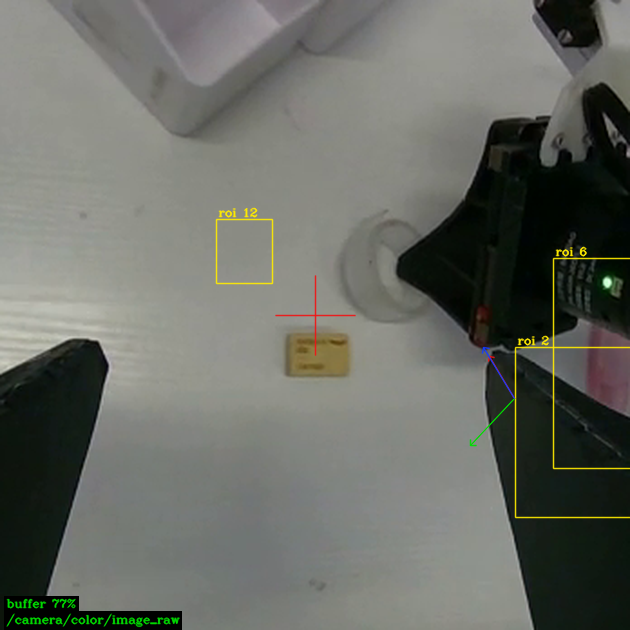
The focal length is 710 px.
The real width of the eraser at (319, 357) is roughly twenty-three millimetres.
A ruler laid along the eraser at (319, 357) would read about thirty-five millimetres.
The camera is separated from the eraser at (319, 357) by three hundred seventy millimetres.
